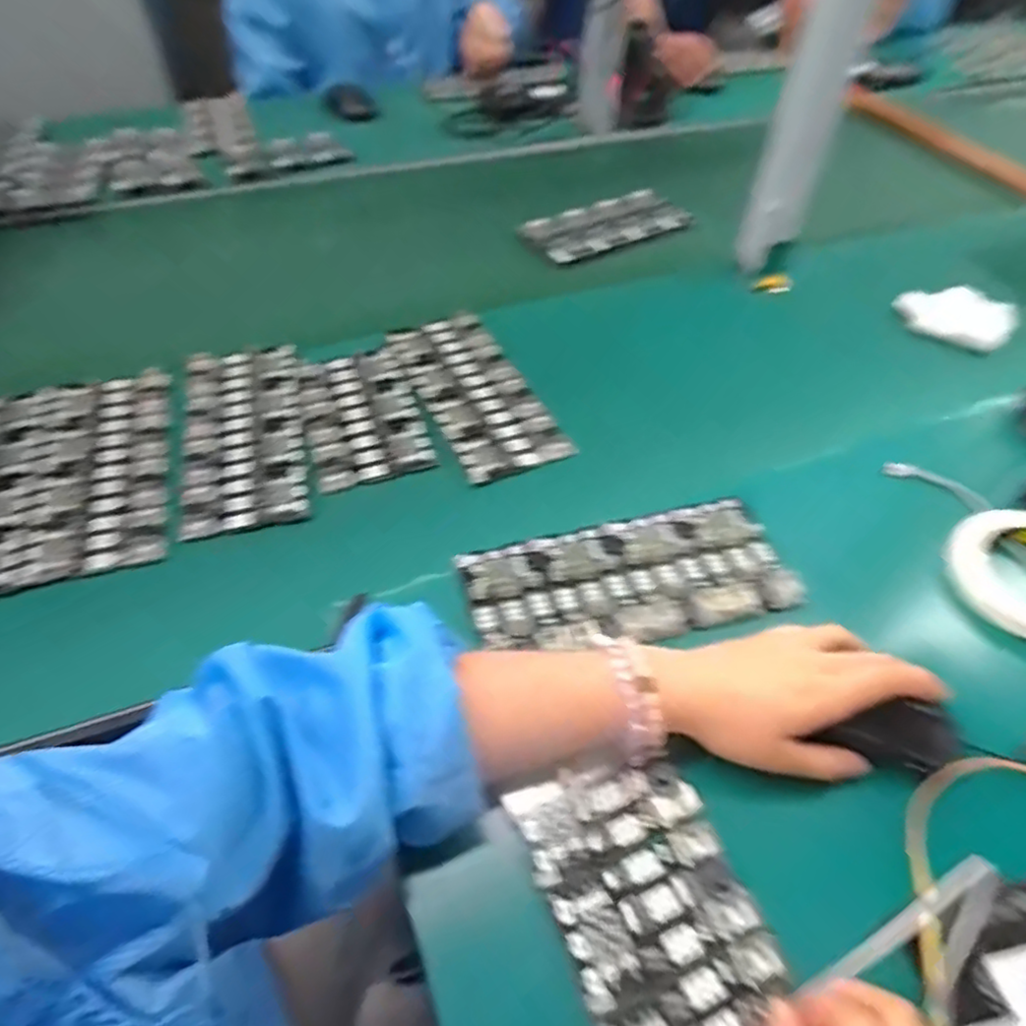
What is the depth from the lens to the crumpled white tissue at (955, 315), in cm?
72.6
